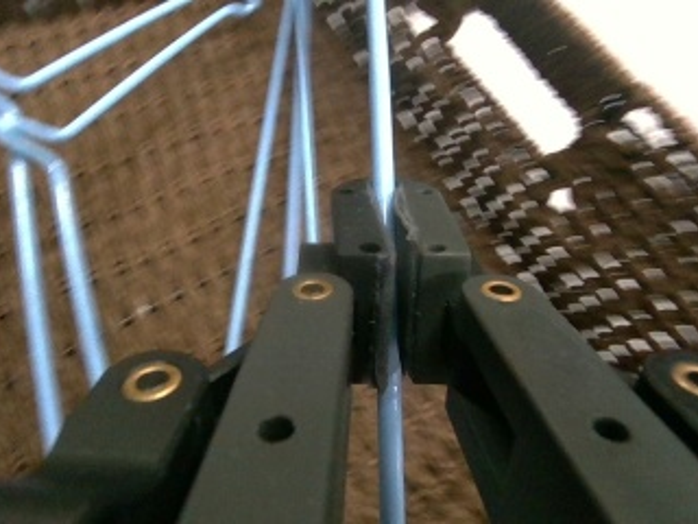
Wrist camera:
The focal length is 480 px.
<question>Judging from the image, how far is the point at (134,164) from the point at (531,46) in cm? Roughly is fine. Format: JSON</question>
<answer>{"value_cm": 19}</answer>
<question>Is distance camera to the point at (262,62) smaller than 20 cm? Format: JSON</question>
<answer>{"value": false}</answer>
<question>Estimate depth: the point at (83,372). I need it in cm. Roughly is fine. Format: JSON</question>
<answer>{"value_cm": 18}</answer>
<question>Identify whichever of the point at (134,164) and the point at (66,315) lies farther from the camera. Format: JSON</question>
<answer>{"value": "point at (134,164)"}</answer>
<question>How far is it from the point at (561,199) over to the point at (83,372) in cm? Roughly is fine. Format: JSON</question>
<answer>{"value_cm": 21}</answer>
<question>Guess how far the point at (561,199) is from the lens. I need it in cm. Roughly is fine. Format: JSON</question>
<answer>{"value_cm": 22}</answer>
